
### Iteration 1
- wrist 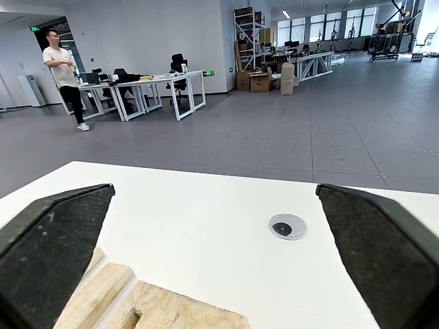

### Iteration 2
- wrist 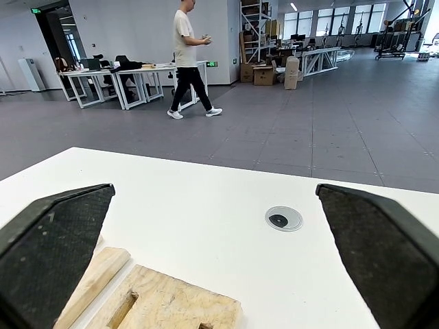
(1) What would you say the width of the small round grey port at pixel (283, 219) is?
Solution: ~2.2 inches
